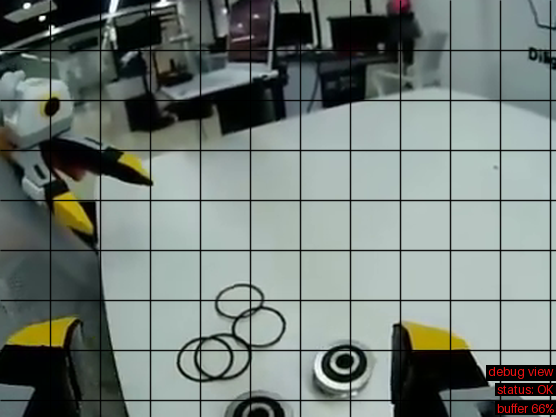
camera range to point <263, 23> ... 65.9 centimeters.
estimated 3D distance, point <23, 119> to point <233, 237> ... 26.8 centimeters.
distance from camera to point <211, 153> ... 57.2 centimeters.
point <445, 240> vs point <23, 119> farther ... Point <445, 240>.
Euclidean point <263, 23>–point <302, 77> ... 149.3 centimeters.
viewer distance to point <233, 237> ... 34.4 centimeters.
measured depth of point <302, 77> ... 205.6 centimeters.
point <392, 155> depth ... 50.5 centimeters.
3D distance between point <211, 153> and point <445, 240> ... 43.8 centimeters.
